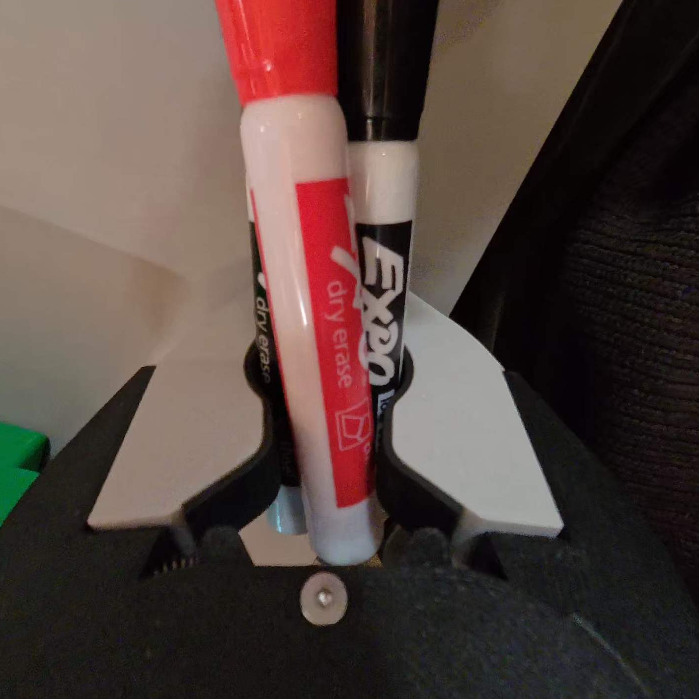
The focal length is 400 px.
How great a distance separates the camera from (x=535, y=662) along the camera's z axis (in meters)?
0.048

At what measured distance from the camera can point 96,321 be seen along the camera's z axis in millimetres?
154

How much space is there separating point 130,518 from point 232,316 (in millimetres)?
60

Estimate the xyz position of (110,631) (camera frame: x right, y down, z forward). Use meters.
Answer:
(-0.028, 0.033, 0.048)

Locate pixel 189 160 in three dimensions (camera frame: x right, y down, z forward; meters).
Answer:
(-0.058, -0.068, 0.137)

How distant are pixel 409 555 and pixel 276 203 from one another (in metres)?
0.057

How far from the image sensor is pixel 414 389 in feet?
0.295

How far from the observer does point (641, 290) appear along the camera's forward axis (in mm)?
176

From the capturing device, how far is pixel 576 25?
0.137 metres

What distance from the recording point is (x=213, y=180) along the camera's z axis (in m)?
0.140

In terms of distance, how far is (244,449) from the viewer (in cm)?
7.4

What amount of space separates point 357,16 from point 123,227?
120mm

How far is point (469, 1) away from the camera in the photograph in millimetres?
130

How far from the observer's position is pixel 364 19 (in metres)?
0.057

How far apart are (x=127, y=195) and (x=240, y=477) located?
12.1 cm

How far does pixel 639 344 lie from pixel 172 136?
20.4cm

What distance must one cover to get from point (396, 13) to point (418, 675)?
0.283ft

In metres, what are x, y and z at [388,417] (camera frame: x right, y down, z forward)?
(0.008, 0.013, 0.084)
